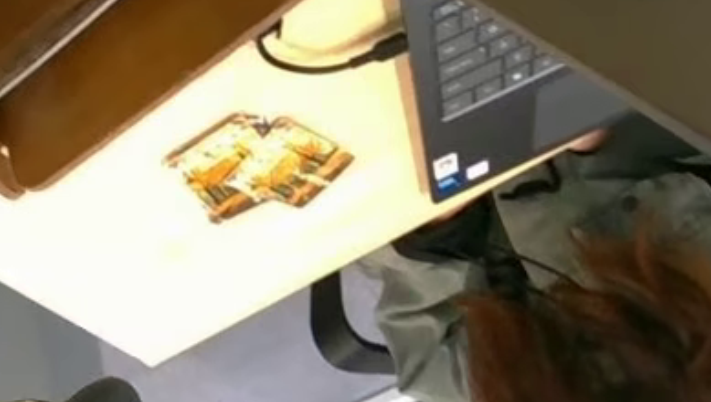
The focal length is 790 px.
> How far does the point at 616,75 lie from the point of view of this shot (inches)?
About 9.1 inches.
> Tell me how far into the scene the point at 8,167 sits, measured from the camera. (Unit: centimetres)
About 22.2 centimetres.
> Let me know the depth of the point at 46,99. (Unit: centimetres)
About 22.6 centimetres.
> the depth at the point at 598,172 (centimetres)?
About 83.3 centimetres.
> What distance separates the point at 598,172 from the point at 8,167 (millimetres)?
About 698 millimetres.
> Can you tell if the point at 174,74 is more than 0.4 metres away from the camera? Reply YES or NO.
NO.
